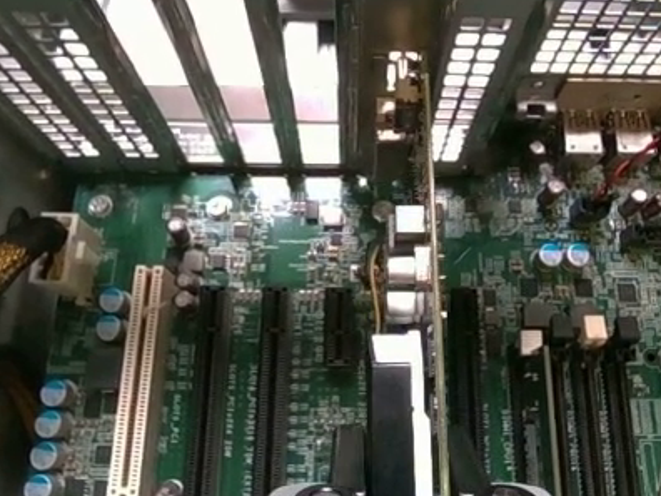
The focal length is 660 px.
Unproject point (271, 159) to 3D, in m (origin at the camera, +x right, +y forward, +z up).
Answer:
(-0.020, 0.226, 0.031)

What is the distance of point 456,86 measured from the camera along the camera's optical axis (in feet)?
0.572

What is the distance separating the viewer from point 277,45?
0.159m

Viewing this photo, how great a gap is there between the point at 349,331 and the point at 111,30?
4.56 inches

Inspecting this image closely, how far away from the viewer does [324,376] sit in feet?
0.706

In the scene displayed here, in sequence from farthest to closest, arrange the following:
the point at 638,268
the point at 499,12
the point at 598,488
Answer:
the point at 638,268 → the point at 598,488 → the point at 499,12

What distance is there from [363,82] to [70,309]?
0.126 metres

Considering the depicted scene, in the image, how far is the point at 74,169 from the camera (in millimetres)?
233

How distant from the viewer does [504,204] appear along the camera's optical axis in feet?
0.755

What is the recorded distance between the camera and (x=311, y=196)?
0.233m

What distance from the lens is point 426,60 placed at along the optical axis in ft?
0.529

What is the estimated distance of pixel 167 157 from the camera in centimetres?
22.5

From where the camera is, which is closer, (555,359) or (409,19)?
(409,19)

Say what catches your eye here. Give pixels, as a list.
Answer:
- gpu [399,433]

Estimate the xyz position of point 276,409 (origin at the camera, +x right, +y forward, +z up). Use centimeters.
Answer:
(-1.7, 21.1, -5.1)

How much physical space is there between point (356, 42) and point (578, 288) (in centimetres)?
12.0

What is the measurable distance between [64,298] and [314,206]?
0.293ft
